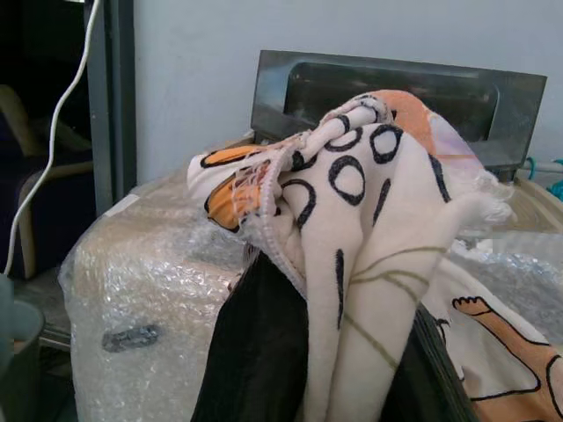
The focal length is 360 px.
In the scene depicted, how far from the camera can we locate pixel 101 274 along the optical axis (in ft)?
1.064

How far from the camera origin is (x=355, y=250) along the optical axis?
61mm

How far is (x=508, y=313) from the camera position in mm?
108

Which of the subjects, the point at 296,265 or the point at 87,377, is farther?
the point at 87,377

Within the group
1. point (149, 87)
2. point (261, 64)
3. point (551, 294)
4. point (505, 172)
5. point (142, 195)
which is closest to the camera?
point (551, 294)

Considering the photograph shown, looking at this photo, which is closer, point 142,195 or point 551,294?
point 551,294

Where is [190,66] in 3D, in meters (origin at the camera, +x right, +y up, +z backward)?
(-0.189, 0.297, -0.754)

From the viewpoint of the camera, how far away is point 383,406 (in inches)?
2.35

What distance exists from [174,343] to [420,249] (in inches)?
11.19

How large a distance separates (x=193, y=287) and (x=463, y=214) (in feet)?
0.850

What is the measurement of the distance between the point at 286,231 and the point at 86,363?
1.165 ft

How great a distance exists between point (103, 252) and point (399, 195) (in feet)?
1.054

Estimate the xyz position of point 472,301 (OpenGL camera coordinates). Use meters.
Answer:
(0.062, -0.031, -0.115)

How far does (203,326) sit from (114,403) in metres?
0.124

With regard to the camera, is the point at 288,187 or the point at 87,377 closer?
the point at 288,187

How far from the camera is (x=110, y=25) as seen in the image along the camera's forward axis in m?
0.730

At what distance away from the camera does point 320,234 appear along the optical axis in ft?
0.199

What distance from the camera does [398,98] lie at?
0.326ft

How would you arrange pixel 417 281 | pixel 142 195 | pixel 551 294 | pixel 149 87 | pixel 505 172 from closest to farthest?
pixel 417 281 → pixel 551 294 → pixel 142 195 → pixel 505 172 → pixel 149 87

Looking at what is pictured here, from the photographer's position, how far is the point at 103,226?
34.4 cm

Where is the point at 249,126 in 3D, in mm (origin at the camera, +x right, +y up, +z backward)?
(-64, 170, -749)

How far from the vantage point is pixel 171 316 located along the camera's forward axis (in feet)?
0.983

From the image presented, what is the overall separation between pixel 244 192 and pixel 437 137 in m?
0.062
